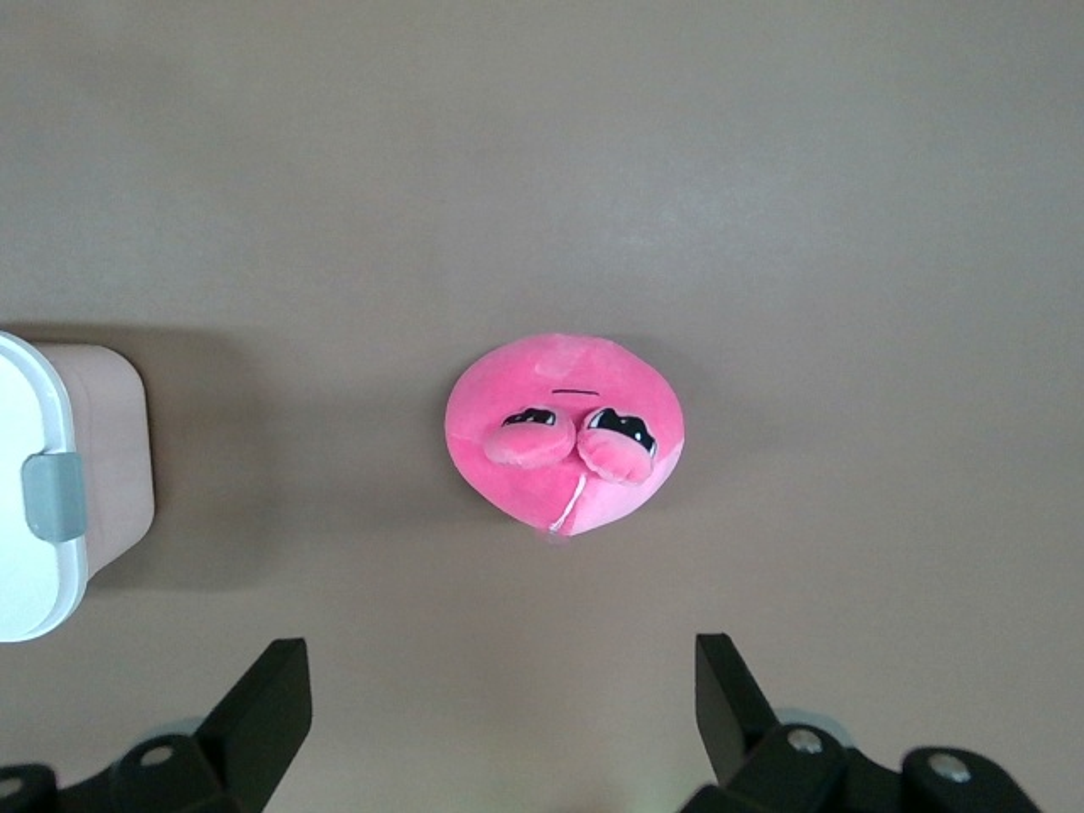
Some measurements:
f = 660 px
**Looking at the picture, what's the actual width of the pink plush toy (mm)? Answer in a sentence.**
The span of the pink plush toy from edge to edge is 166 mm.

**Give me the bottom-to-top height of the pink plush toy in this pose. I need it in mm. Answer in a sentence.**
In this pose, the height of the pink plush toy is 183 mm.

